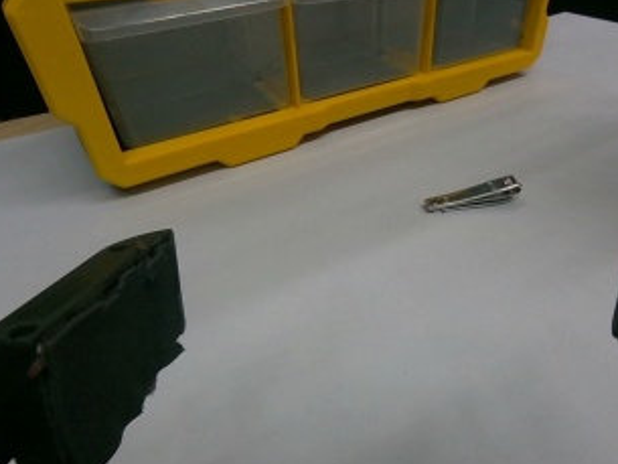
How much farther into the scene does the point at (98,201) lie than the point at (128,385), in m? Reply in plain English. Compared with the point at (128,385), the point at (98,201) is farther from the lens by 0.208 metres.
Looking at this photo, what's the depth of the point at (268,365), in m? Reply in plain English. The point at (268,365) is at a depth of 0.184 metres.
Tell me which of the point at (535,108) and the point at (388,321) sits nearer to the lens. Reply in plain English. Of the point at (388,321) and the point at (535,108), the one nearer the lens is the point at (388,321).
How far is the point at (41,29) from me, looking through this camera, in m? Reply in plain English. From the lens, the point at (41,29) is about 0.222 metres away.
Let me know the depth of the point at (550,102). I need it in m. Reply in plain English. In this image, the depth of the point at (550,102) is roughly 0.361 metres.
